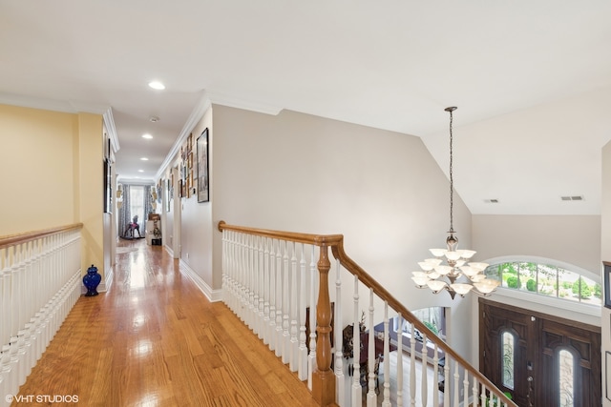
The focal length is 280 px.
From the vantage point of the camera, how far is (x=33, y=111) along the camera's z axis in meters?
3.46

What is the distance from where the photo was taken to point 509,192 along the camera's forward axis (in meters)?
5.18

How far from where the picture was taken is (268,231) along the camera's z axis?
7.06 ft

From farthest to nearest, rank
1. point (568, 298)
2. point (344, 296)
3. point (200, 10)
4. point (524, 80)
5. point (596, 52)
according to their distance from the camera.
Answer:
point (568, 298) → point (344, 296) → point (524, 80) → point (596, 52) → point (200, 10)

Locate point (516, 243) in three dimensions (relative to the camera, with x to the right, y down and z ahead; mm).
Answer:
(4131, 783, 5531)

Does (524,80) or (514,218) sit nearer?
(524,80)

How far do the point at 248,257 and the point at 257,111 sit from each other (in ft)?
6.63

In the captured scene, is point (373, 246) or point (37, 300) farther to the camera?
point (373, 246)

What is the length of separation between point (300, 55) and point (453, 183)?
4.59m

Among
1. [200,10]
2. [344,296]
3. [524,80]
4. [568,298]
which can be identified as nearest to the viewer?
[200,10]

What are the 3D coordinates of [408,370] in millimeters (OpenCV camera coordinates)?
(2066, 3363, 5699)

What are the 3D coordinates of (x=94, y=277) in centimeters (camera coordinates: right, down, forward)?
(-266, 94, 357)

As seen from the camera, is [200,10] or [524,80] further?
[524,80]

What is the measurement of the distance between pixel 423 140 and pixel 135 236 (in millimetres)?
11548

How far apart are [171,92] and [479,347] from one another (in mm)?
7544

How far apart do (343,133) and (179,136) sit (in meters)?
2.94

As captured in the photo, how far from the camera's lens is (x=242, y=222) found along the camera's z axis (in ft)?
11.7

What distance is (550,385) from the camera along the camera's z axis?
5.16 metres

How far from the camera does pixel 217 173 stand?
3.40m

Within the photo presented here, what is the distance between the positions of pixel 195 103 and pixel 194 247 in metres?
2.11

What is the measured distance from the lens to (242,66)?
271 cm

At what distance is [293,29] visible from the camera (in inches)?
84.7

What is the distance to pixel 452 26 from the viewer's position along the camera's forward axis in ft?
7.00
